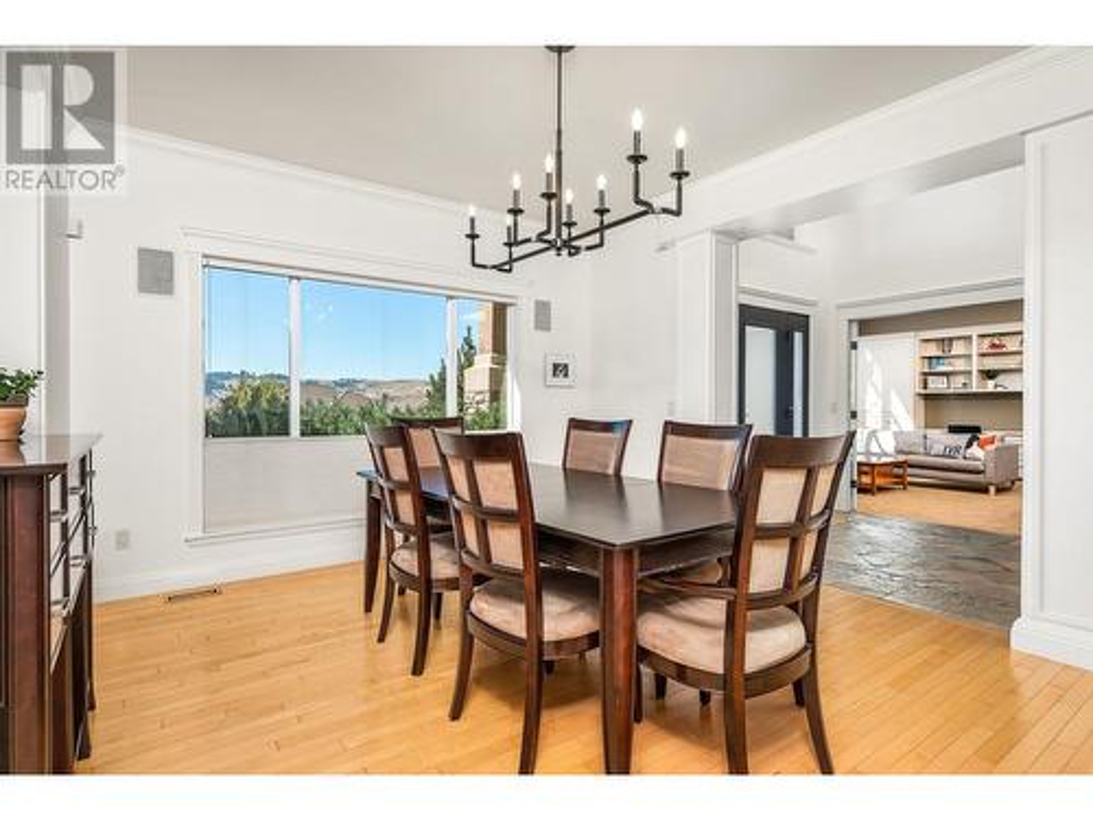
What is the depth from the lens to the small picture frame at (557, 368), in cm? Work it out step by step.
Opposite edges: (559, 353), (559, 387)
Real span across the view ≈ 29.2 cm
Apparent span = 387 - 353 = 34 px
Focal length ≈ 610 px
Distance from the camera = focal length * real span / apparent span = 610 * 29.2 / 34 = 523.9 cm
